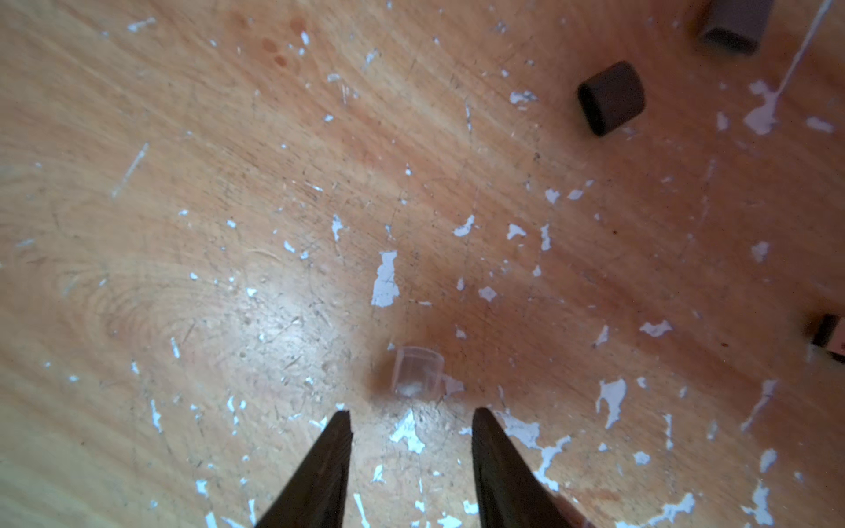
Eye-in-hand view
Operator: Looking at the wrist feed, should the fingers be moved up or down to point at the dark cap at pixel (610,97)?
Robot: up
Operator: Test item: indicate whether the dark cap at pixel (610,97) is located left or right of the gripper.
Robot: right
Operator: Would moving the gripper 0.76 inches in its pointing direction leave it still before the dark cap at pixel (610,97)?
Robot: yep
